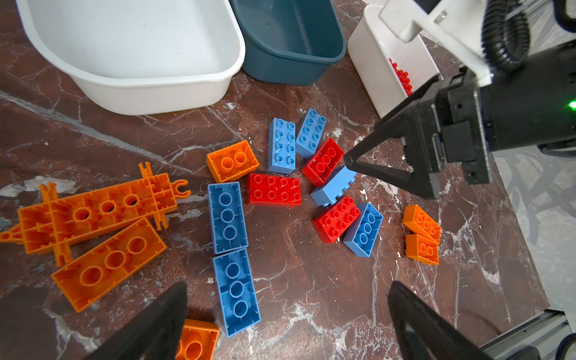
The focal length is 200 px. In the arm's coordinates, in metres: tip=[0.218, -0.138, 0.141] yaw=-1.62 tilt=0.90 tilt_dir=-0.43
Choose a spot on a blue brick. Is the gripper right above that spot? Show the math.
Blue brick: pixel (225, 198)
Where the gripper would land: (233, 277)
Offset right in the picture ≈ -0.015 m
Offset up in the picture ≈ 0.071 m
Picture right, in the arm's axes = (cos(yaw), sin(yaw)) = (cos(-1.62), sin(-1.62)) = (-0.049, -0.999)
Picture up, in the arm's axes = (-sin(yaw), cos(yaw)) = (0.999, -0.049)
Move = offset right × picture right + offset up × picture up = -0.015 × (-0.049, -0.999) + 0.071 × (0.999, -0.049) = (0.072, 0.012) m
Target = tip + move = (0.218, -0.138) + (0.072, 0.012) = (0.290, -0.126) m
Length of the move = √(0.072² + 0.012²) = 0.073 m
Lined up (within 0.02 m)? 0.073 ≥ 0.02, so no
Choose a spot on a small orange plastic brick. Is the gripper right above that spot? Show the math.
Small orange plastic brick: pixel (232, 161)
Where the gripper would land: (233, 277)
Offset right in the picture ≈ -0.010 m
Offset up in the picture ≈ 0.109 m
Picture right, in the arm's axes = (cos(yaw), sin(yaw)) = (cos(-1.62), sin(-1.62)) = (-0.049, -0.999)
Picture up, in the arm's axes = (-sin(yaw), cos(yaw)) = (0.999, -0.049)
Move = offset right × picture right + offset up × picture up = -0.010 × (-0.049, -0.999) + 0.109 × (0.999, -0.049) = (0.109, 0.005) m
Target = tip + move = (0.218, -0.138) + (0.109, 0.005) = (0.327, -0.133) m
Length of the move = √(0.109² + 0.005²) = 0.109 m
Lined up (within 0.02 m)? 0.109 ≥ 0.02, so no
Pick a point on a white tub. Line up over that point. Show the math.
White tub: pixel (151, 56)
Where the gripper would land: (233, 277)
Offset right in the picture ≈ -0.111 m
Offset up in the picture ≈ 0.223 m
Picture right, in the arm's axes = (cos(yaw), sin(yaw)) = (cos(-1.62), sin(-1.62)) = (-0.049, -0.999)
Picture up, in the arm's axes = (-sin(yaw), cos(yaw)) = (0.999, -0.049)
Move = offset right × picture right + offset up × picture up = -0.111 × (-0.049, -0.999) + 0.223 × (0.999, -0.049) = (0.228, 0.100) m
Target = tip + move = (0.218, -0.138) + (0.228, 0.100) = (0.446, -0.038) m
Length of the move = √(0.228² + 0.100²) = 0.249 m
Lined up before the move (within 0.02 m)? 0.249 ≥ 0.02, so no
